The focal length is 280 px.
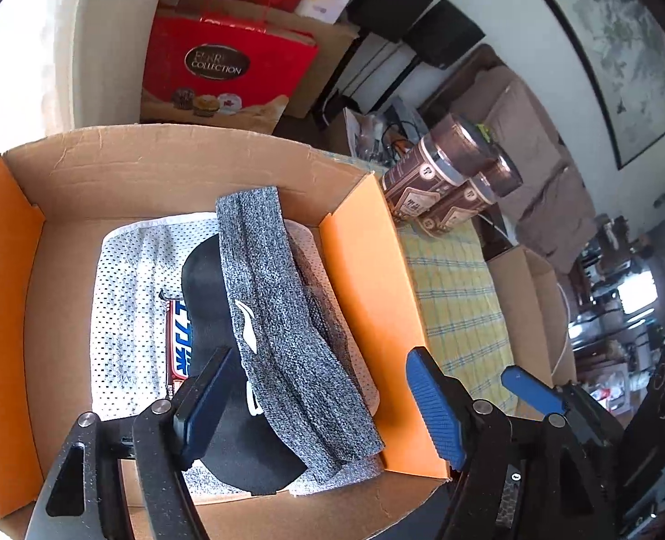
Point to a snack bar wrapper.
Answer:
[181, 343]

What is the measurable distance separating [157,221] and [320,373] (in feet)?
0.567

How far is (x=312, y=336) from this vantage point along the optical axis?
16.1 cm

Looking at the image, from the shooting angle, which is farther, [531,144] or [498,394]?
[531,144]

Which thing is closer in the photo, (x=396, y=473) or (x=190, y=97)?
(x=396, y=473)

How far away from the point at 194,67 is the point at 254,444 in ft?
1.783

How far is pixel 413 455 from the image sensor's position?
160 millimetres

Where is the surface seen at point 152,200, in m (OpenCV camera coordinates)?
(-0.144, -0.058, 0.188)

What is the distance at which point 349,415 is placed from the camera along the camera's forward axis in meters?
0.133

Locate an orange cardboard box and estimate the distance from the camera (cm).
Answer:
(360, 275), 22.3 cm

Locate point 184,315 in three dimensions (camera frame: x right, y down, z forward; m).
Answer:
(-0.092, 0.028, 0.157)

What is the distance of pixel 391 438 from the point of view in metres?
0.180

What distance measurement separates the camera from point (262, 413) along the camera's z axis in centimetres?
13.7

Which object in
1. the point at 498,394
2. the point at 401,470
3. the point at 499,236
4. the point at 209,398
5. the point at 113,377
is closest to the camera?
the point at 209,398

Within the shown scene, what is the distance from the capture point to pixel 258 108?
0.487 m

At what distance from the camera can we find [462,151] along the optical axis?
0.730 ft

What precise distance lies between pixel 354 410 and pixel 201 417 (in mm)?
88

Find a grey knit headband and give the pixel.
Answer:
(288, 320)

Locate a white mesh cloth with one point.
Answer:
(133, 302)

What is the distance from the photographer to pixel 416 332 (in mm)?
173

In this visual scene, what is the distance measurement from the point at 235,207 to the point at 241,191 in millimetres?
22
